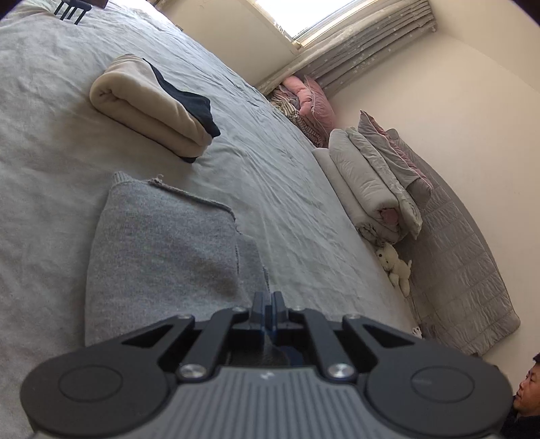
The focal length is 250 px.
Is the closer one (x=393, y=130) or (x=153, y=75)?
(x=153, y=75)

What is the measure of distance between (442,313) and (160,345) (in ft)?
5.081

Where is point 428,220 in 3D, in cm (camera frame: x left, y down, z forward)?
(-105.4, -11.2, 139.0)

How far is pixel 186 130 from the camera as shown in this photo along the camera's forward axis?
301 millimetres

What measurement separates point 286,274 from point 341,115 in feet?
8.010

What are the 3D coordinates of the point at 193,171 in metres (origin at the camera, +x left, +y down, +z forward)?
(0.103, -0.094, 0.341)

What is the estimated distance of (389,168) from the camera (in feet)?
3.978

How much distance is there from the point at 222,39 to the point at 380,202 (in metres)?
1.983

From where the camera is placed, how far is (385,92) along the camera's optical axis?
2009 millimetres

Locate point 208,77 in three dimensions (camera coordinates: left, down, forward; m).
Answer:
(0.188, -0.527, 0.697)

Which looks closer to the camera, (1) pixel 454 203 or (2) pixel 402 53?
(1) pixel 454 203

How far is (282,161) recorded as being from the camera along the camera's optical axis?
0.774 metres

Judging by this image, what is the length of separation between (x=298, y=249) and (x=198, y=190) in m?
0.227

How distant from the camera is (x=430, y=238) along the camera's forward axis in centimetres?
134.4

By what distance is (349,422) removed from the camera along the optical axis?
0.042 meters

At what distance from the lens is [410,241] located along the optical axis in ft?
4.644

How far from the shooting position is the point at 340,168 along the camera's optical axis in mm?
1278

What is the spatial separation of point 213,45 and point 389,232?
7.000 feet

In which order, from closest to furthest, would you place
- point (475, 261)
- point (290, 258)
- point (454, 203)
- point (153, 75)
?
point (153, 75) < point (290, 258) < point (475, 261) < point (454, 203)

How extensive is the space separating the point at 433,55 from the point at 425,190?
79.71 inches

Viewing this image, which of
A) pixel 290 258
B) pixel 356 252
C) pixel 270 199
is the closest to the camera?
pixel 290 258

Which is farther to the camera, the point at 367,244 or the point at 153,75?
the point at 367,244

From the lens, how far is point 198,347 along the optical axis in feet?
0.235
